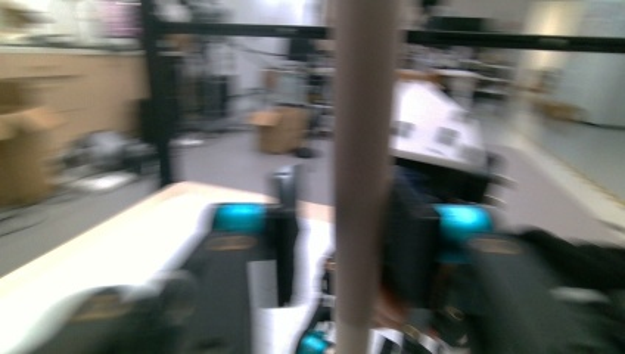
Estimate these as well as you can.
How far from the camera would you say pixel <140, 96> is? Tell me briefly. The camera's distance to pixel <140, 96> comes out to 10.2 feet.
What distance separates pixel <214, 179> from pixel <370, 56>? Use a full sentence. The real-world distance between pixel <214, 179> and pixel <370, 56> is approximately 8.0 feet.
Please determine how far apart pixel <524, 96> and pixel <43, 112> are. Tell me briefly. The distance from pixel <524, 96> to pixel <43, 112> is 16.2 feet.
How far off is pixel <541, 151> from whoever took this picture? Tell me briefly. Pixel <541, 151> is at a depth of 11.3 feet.
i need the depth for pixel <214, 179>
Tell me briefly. The camera sees pixel <214, 179> at a depth of 7.8 feet.
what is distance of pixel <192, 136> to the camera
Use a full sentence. Seen from the camera, pixel <192, 136> lies at a depth of 11.0 feet.
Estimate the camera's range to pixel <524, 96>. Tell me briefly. In camera coordinates, pixel <524, 96> has a depth of 13.6 feet.
